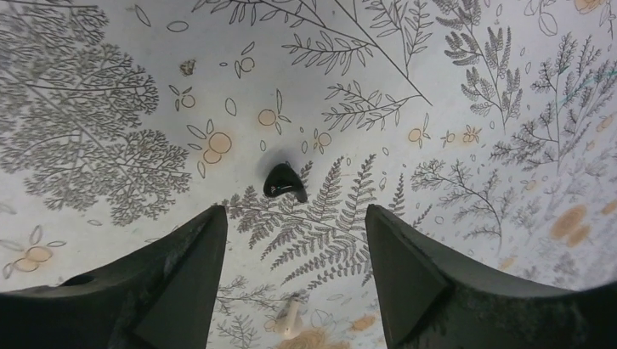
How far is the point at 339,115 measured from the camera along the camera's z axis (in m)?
0.181

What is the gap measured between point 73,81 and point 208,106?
5.0 cm

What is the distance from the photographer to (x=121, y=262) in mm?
87

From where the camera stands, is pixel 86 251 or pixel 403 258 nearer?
pixel 403 258

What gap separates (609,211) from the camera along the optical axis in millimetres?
361

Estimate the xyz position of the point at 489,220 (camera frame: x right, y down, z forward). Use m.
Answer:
(0.140, 0.035, 0.287)

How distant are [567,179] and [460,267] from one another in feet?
0.902

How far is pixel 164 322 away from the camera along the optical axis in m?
0.081

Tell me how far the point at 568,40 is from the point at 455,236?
148 mm

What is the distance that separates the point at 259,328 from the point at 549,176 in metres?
0.243

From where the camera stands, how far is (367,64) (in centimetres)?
17.1

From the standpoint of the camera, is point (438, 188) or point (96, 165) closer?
point (96, 165)

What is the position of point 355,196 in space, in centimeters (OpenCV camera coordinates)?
(2.7, 1.3, 21.7)

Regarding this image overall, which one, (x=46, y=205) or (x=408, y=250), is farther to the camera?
(x=46, y=205)

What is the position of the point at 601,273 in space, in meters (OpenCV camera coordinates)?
(0.349, 0.118, 0.447)

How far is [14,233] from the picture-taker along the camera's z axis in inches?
5.98

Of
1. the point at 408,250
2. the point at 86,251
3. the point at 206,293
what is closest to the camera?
the point at 408,250

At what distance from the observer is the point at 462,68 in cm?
19.4

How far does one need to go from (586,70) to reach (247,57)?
0.218 metres

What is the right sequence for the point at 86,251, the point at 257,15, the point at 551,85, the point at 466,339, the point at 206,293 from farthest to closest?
the point at 551,85, the point at 86,251, the point at 257,15, the point at 206,293, the point at 466,339

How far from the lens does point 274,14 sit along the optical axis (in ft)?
0.468

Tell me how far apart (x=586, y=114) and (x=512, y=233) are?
0.109 m

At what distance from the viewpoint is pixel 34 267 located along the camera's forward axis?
16.4cm
